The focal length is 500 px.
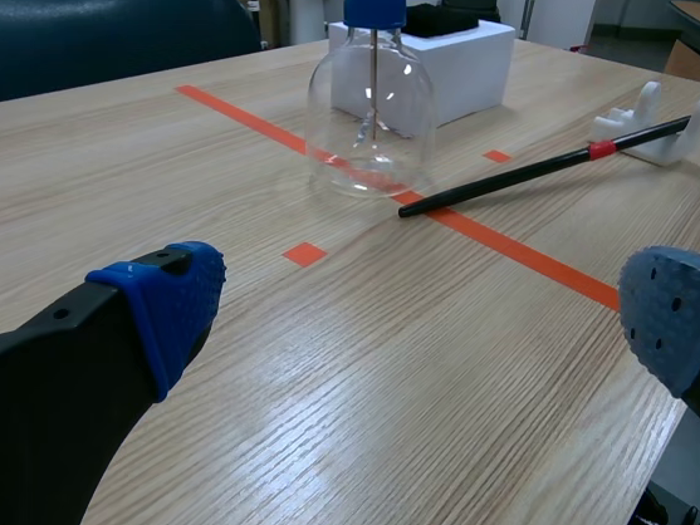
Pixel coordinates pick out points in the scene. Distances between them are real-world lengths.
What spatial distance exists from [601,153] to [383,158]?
188 mm

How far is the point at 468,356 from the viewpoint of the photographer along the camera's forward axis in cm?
24.1

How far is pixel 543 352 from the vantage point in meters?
0.244

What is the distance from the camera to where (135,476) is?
18.8 centimetres

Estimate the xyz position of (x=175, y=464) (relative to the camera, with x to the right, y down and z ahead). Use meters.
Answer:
(-0.068, 0.078, 0.192)

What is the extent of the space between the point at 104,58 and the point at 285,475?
57.4cm

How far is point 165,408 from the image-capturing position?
0.698ft

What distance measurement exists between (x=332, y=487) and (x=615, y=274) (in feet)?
0.720

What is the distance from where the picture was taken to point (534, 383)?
22.8cm

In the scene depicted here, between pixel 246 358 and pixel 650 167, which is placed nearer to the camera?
pixel 246 358

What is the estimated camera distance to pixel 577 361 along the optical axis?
239 millimetres

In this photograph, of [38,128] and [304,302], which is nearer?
[304,302]

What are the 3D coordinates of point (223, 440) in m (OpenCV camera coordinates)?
(-0.051, 0.072, 0.201)

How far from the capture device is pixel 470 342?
248 millimetres

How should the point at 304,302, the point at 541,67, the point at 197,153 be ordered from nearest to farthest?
the point at 304,302
the point at 197,153
the point at 541,67

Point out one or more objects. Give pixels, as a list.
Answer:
- glass flask (372, 111)

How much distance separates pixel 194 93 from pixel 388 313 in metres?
0.387

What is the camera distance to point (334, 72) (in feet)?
1.065
